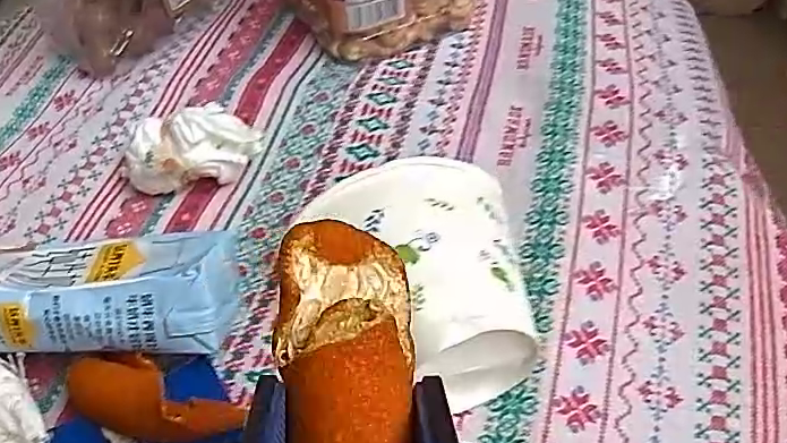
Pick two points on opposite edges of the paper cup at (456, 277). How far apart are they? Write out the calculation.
Actual size ≈ 9.3 cm
Opposite edges: (371, 169), (530, 370)
Size in the image = sqrt((530 - 371)^2 + (370 - 169)^2) = 256 px
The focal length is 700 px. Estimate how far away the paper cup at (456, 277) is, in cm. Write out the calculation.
Distance from the camera = focal length * actual size / size in the image = 700 * 9.3 / 256 = 25.4 cm
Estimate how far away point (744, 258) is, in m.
0.278
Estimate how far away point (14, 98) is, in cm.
40.8
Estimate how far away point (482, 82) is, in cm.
36.2
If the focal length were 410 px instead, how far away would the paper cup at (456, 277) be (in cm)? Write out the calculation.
Distance from the camera = focal length * actual size / size in the image = 410 * 9.3 / 256 = 14.9 cm
